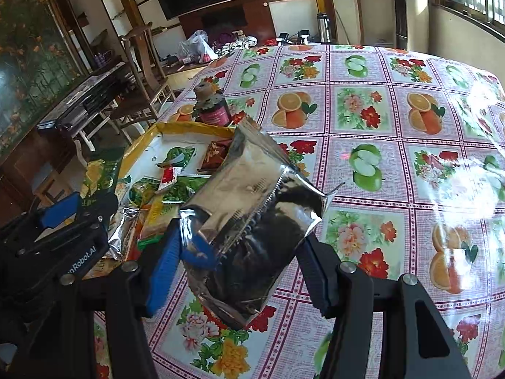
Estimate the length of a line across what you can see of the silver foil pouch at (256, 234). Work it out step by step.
Physical span: about 5.8 cm
Edges: (195, 192), (292, 259)
Apparent span = sqrt((292 - 195)^2 + (259 - 192)^2) = 118 px
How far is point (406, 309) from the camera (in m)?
0.047
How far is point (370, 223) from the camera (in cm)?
21.4
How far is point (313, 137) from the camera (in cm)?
33.6
